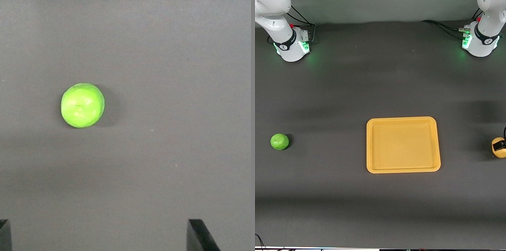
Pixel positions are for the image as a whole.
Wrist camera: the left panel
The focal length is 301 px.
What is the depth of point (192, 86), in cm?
55.3
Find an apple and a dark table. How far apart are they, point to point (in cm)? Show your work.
Apple: at (83, 106), depth ≈ 49.4 cm
Dark table: at (212, 54), depth ≈ 53.8 cm
Offset across the image ≈ 24.8 cm
Depth offset = 53.8 − 49.4 = 4.4 cm
Distance = √(offset across the image² + depth offset²) = √(24.8² + 4.4²) = 25.2 cm
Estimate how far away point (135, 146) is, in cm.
58.3
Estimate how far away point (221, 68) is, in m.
0.544
